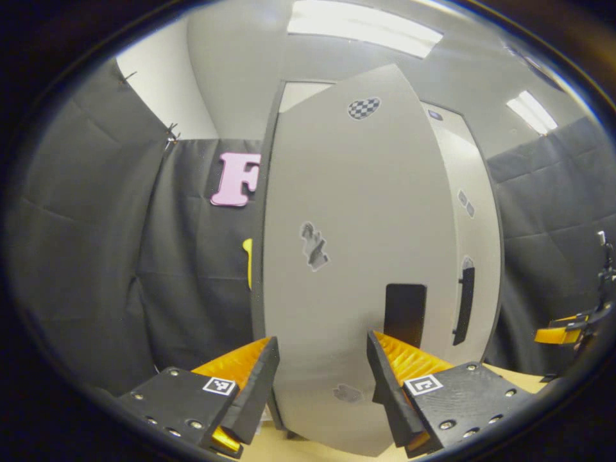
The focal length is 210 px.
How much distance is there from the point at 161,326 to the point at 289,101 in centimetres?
156.7

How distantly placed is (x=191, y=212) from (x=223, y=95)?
269.7 cm

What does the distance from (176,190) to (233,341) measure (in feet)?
4.046

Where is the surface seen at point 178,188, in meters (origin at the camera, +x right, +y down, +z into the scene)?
(-0.931, -0.342, 1.234)

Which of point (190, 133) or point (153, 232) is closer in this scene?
point (153, 232)

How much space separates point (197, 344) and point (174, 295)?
0.400m

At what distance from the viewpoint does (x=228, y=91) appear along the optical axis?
2.337 meters

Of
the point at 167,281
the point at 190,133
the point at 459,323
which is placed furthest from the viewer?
the point at 190,133

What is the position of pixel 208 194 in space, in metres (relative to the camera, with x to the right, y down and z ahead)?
(-0.694, -0.285, 1.285)

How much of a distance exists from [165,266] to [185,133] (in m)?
2.321

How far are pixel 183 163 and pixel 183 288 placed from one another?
1.028m

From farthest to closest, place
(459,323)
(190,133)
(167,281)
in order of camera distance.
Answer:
1. (190,133)
2. (167,281)
3. (459,323)

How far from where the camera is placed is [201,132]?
2707 millimetres

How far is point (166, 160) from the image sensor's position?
1.256m

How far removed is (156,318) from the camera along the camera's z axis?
0.970 meters

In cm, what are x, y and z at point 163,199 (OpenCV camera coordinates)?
(-102.7, -25.1, 118.2)

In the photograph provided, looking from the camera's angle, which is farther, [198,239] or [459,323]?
[198,239]

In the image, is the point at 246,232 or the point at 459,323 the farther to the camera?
the point at 246,232

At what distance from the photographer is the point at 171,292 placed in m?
1.052

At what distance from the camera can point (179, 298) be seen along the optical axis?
1.058 metres

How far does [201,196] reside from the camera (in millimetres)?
1268

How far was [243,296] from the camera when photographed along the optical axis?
3.872 feet

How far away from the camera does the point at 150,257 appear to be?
1063mm
